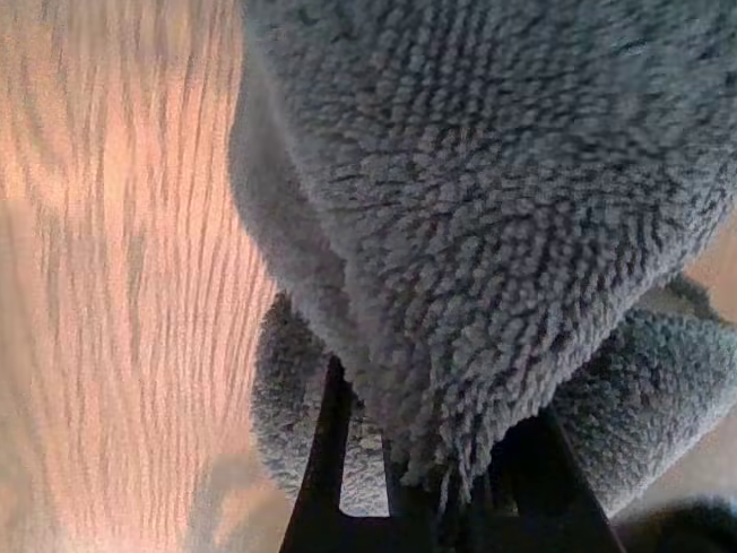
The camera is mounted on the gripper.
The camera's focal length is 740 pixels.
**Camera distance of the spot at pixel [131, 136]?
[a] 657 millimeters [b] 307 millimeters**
b

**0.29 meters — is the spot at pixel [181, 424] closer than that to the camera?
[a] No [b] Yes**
a

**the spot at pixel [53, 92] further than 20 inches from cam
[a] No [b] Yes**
a

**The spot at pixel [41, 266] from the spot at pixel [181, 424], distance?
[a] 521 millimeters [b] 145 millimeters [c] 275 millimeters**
b

